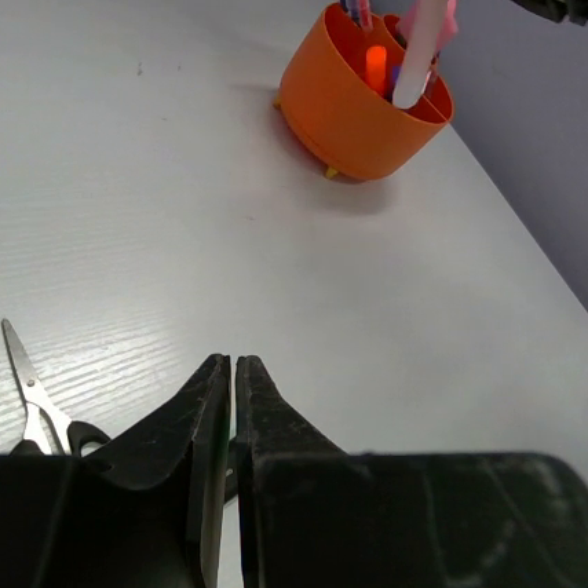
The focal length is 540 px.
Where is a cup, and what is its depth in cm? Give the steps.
Pixel: (353, 106)
Endpoints: (305, 34), (416, 152)
Apparent span = sqrt((416 - 305)^2 + (152 - 34)^2) = 162 px
True span: about 13.8 cm
Distance = focal length * true span / apparent span = 540 * 13.8 / 162 = 46.0 cm
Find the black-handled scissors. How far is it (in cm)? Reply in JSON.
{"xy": [32, 398], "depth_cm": 26.5}
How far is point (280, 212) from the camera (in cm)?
44.1
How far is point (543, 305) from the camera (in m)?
0.602
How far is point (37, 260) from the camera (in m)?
0.307
